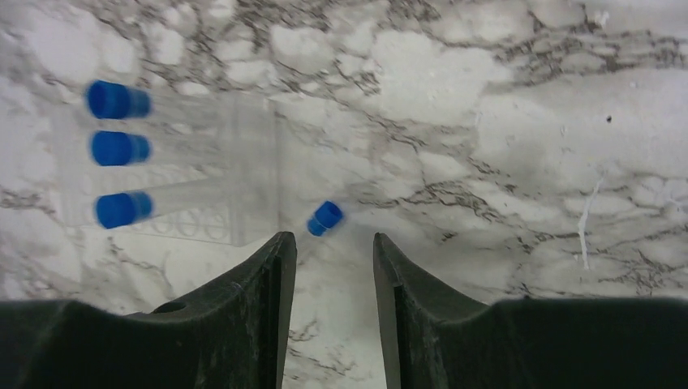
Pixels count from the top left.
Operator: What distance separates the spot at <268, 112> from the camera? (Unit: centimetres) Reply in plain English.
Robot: The depth of the spot at <268, 112> is 20 cm.
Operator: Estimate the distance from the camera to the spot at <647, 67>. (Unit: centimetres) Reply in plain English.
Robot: Looking through the camera, the spot at <647, 67> is about 14 cm away.
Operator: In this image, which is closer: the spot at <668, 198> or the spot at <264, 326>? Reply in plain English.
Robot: Checking the spot at <668, 198> against the spot at <264, 326>, the one with less depth is the spot at <264, 326>.
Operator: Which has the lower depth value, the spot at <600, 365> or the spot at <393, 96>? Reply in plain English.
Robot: Of the spot at <600, 365> and the spot at <393, 96>, the camera is closer to the spot at <600, 365>.
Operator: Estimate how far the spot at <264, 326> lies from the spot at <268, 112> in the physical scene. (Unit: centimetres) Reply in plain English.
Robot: From the spot at <268, 112> to the spot at <264, 326> it is 13 cm.
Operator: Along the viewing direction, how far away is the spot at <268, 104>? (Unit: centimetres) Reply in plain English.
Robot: The spot at <268, 104> lies at roughly 20 cm from the camera.
